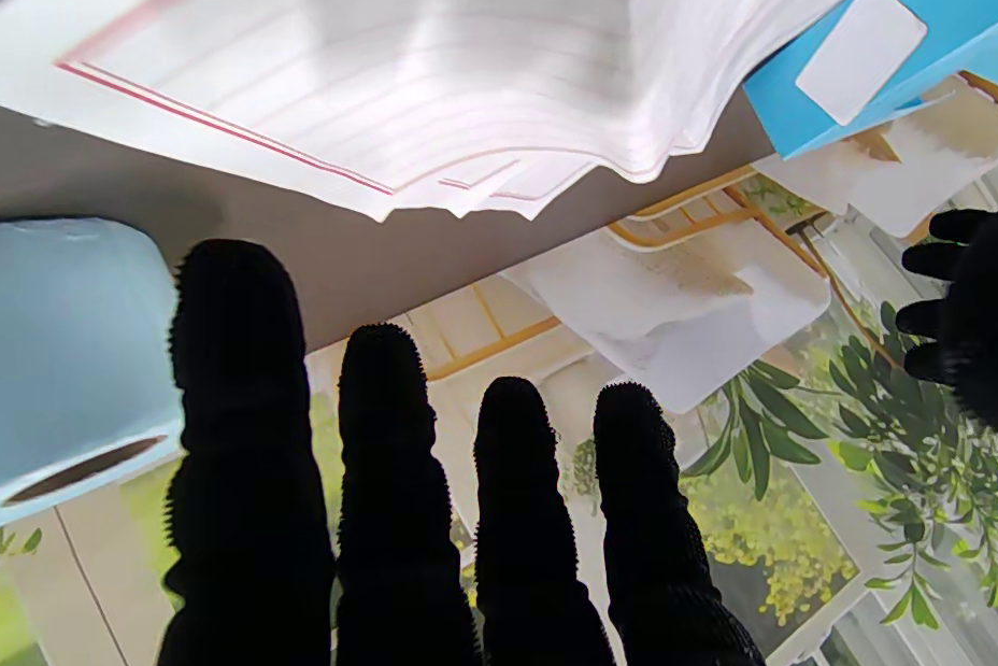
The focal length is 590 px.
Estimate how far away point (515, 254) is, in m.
0.562
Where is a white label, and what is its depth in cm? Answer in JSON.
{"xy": [859, 51], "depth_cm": 32.3}
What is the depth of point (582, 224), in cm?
59.0
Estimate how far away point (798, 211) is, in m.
0.766
